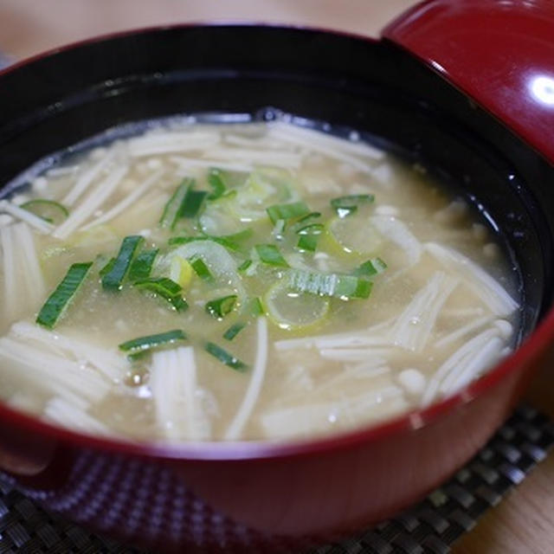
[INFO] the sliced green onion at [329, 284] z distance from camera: 269 millimeters.
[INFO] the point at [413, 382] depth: 253 millimeters.
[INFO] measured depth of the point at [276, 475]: 207 millimeters.
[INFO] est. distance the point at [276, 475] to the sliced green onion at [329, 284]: 70 millimeters.
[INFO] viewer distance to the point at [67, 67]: 302 millimeters.
